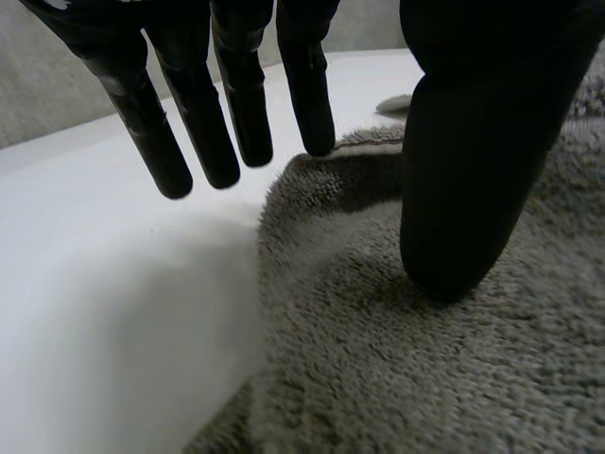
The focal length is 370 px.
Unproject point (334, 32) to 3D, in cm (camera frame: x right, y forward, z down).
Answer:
(7.6, 91.6, -49.0)

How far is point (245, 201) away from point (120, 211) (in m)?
0.092

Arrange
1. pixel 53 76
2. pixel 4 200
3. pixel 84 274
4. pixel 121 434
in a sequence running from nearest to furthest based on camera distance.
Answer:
pixel 121 434, pixel 84 274, pixel 4 200, pixel 53 76

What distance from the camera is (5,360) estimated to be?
148 mm

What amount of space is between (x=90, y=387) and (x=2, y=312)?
0.270ft

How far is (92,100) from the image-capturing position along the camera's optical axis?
0.555m

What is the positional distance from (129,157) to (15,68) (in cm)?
27.2

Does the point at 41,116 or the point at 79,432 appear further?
the point at 41,116

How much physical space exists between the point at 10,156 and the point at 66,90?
139 millimetres

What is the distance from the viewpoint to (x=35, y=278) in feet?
0.652

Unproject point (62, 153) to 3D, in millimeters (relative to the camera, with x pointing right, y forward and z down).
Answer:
(-272, 416, -86)

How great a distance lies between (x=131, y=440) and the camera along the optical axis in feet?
0.372

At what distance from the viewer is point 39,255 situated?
0.724ft

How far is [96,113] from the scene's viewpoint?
1.852 ft

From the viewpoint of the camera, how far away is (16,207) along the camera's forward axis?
0.294 meters

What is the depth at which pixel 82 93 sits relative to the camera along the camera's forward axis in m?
0.544

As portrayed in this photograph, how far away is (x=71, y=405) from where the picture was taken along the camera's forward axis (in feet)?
0.415

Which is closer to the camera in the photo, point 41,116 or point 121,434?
point 121,434

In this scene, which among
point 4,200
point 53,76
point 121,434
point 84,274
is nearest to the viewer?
point 121,434

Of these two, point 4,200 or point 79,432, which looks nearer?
point 79,432

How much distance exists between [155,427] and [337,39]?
3.219 ft

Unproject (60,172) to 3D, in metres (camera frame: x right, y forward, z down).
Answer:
(-0.236, 0.357, -0.056)

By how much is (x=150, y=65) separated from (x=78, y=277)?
0.525 meters
